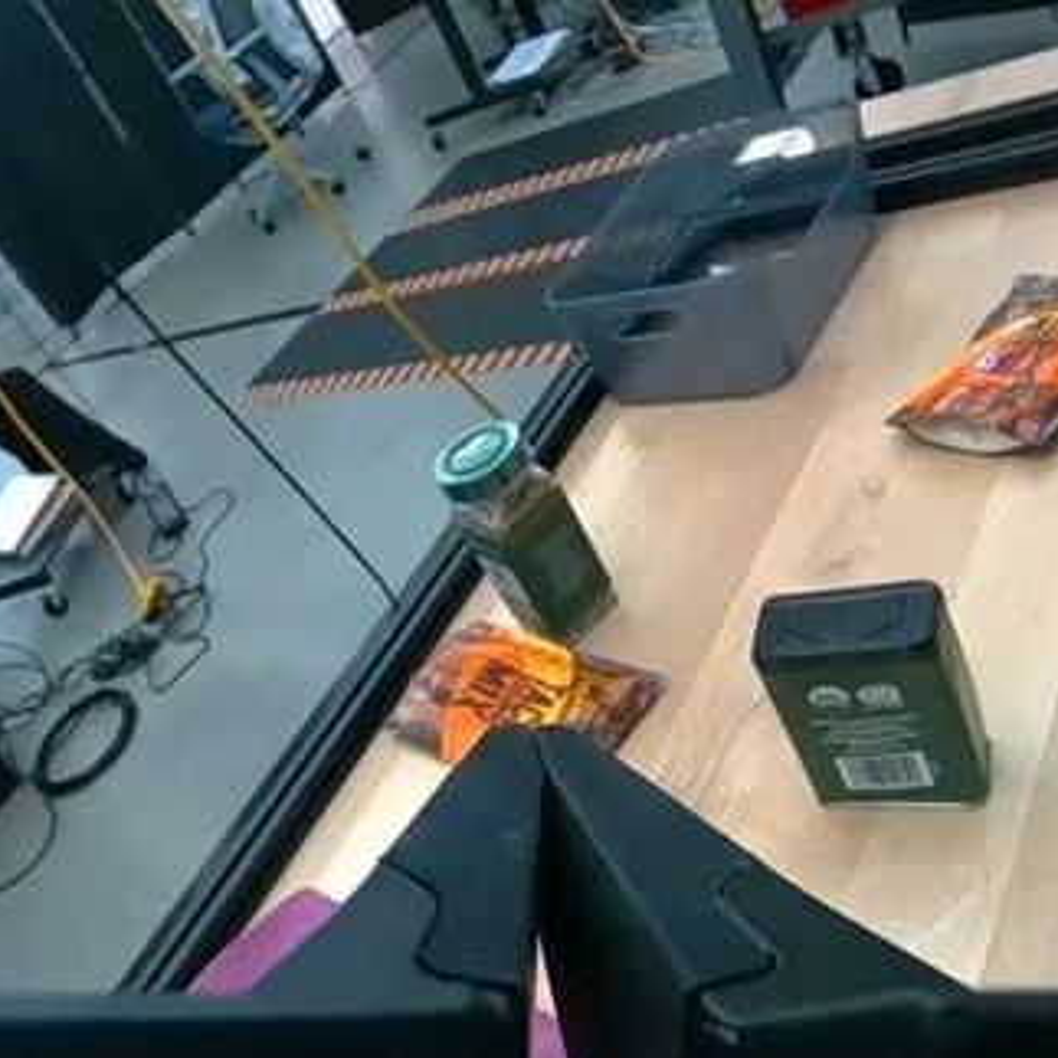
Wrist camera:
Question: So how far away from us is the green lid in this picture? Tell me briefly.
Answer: That's 47.9 cm.

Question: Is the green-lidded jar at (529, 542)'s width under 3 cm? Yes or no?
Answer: no

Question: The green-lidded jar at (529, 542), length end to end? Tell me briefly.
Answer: Maybe 11.3 cm.

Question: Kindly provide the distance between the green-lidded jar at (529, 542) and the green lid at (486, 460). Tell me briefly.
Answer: My estimate is 4.4 cm.

